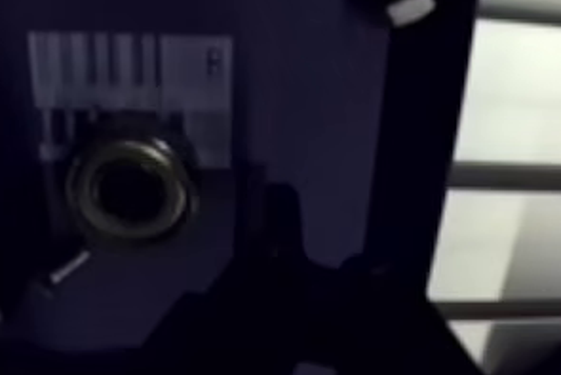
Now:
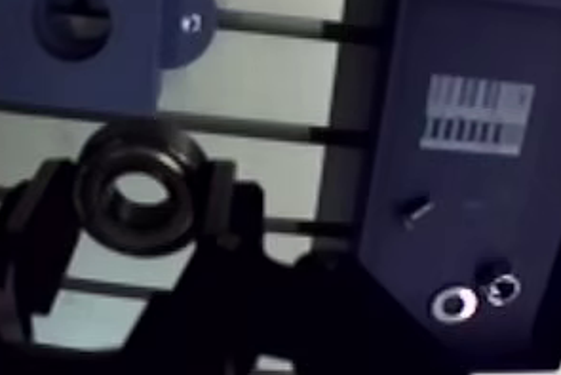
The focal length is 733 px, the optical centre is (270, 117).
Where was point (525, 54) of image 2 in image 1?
out of view
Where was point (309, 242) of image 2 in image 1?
out of view
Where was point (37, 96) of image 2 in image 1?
out of view
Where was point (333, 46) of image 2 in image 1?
out of view
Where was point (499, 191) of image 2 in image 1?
[210, 230]
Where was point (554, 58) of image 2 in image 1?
out of view
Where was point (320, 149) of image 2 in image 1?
out of view
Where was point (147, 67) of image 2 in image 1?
out of view
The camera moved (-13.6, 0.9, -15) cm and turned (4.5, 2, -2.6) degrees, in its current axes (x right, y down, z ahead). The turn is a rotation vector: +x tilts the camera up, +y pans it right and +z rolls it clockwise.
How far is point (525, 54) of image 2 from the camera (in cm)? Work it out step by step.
Match in image 1: out of view, so can't triangulate
Estimated depth: about 31.5 cm
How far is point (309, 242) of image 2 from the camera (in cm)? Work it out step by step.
Match in image 1: out of view, so can't triangulate
Estimated depth: about 36.0 cm
